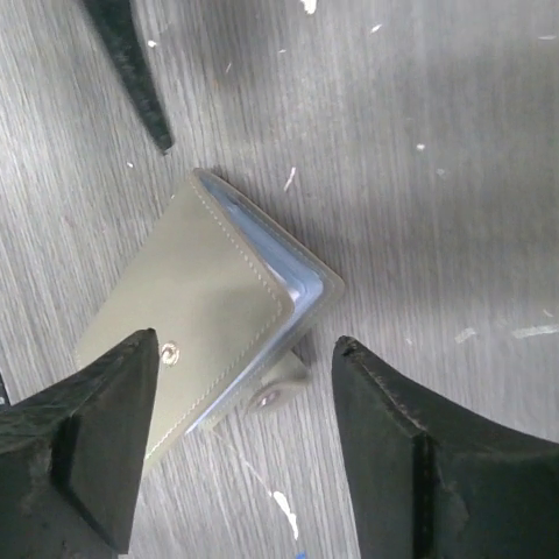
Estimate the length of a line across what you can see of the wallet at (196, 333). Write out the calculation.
Actual span ~ 8.8 cm
Edges: (118, 282), (285, 390)
Apparent span = sqrt((285 - 118)**2 + (390 - 282)**2) = 199 px
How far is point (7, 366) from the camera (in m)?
0.273
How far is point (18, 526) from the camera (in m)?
0.063
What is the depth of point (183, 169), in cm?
21.2
